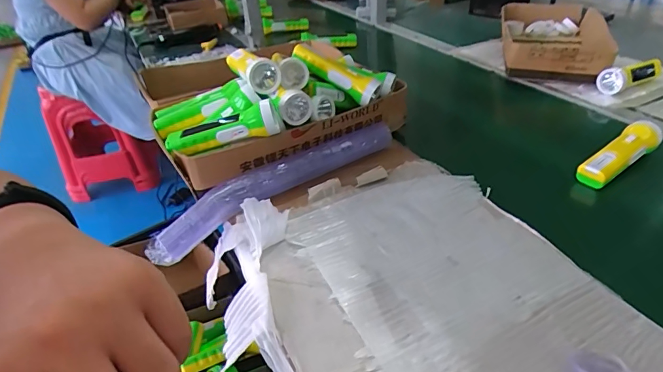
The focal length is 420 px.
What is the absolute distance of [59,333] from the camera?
0.16m

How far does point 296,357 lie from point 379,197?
270 millimetres

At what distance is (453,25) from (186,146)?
1273 millimetres

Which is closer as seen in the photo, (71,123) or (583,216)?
(583,216)

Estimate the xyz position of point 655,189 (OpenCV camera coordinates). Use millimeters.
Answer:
(703, 9, 900)

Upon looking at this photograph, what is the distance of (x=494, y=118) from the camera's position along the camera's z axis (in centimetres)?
98.5

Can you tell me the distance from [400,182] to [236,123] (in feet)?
0.85

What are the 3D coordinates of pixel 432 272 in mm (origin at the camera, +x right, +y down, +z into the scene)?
(122, 104, 501)

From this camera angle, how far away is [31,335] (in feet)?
0.52

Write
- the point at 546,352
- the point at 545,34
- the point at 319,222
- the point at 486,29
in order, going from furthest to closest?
1. the point at 486,29
2. the point at 545,34
3. the point at 319,222
4. the point at 546,352

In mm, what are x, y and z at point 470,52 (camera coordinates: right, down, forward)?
(363, -348, 1089)

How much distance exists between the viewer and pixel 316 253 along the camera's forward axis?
0.54 meters

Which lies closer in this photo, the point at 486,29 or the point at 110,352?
the point at 110,352

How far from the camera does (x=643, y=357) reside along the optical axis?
1.290ft

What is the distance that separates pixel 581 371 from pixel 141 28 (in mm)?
1437

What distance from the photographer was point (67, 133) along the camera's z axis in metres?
1.74

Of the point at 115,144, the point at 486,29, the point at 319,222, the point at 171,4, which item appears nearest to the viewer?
the point at 319,222

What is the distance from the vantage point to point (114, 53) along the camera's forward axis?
142.4cm

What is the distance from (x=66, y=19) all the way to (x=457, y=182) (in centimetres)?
140.7

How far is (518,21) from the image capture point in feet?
3.69

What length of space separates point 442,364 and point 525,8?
1.05 metres

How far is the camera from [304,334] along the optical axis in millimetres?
450

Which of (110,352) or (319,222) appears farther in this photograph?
(319,222)
